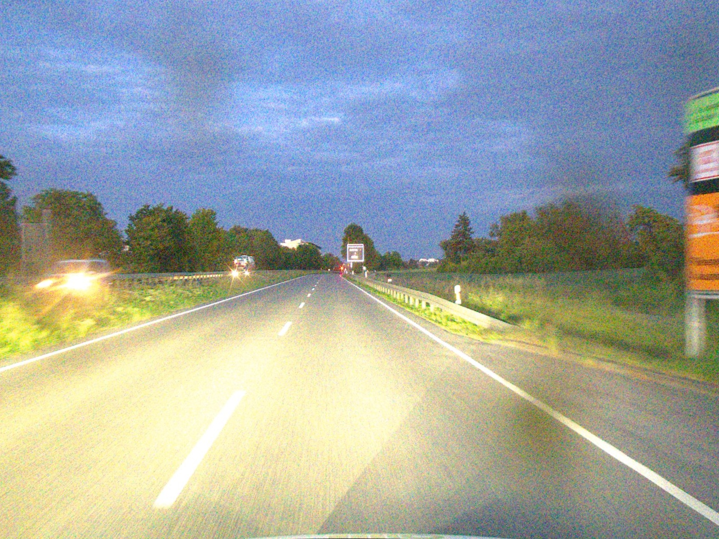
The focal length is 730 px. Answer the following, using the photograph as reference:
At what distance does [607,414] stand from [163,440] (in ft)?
15.2

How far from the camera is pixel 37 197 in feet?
260

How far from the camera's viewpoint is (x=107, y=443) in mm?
6251

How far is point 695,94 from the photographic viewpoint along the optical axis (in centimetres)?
1110

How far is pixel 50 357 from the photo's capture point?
11782 millimetres

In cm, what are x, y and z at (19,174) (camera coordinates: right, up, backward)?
(-1964, 526, -4166)

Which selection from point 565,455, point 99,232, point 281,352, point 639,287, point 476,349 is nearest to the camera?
point 565,455

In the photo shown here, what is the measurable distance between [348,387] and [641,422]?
3.57 metres

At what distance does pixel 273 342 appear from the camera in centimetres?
1475

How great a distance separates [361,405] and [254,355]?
15.8ft

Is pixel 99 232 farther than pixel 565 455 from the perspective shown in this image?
Yes

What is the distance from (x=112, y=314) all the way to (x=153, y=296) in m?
7.09

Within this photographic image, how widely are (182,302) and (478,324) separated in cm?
1190

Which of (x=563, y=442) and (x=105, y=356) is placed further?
(x=105, y=356)

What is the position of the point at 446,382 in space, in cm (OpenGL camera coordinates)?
(118, -146, -988)

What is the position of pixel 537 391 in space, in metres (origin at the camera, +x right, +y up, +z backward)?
(2.25, -1.47, -9.20)

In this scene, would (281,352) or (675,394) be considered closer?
(675,394)

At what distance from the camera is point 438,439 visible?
6555 millimetres

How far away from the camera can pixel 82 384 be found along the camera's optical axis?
9154 mm

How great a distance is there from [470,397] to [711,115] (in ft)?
18.4

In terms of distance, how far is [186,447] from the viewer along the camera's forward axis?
6.15m

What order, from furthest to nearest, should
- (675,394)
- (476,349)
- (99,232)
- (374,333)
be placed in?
(99,232) > (374,333) > (476,349) > (675,394)

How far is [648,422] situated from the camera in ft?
24.4
